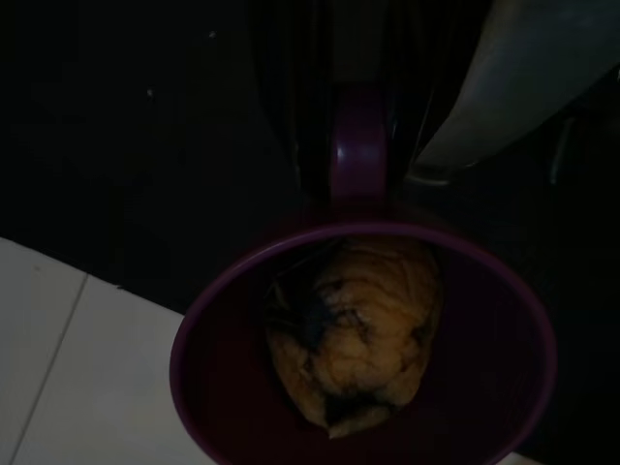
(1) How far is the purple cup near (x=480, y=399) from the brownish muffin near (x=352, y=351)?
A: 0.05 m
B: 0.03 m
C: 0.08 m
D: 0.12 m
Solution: A
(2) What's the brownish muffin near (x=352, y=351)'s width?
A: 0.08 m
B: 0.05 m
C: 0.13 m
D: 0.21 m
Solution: B
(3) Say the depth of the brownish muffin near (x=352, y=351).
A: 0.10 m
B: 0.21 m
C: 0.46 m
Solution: A
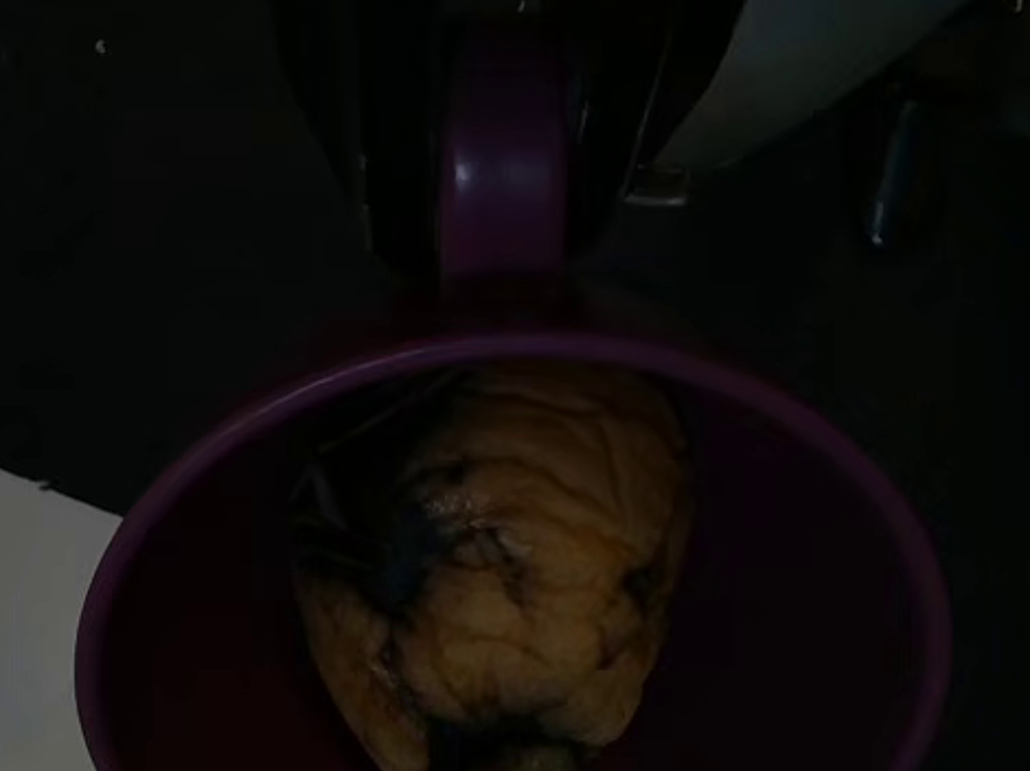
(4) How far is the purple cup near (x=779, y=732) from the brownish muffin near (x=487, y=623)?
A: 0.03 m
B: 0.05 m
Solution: B
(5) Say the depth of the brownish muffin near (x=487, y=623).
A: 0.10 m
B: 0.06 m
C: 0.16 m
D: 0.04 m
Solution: A
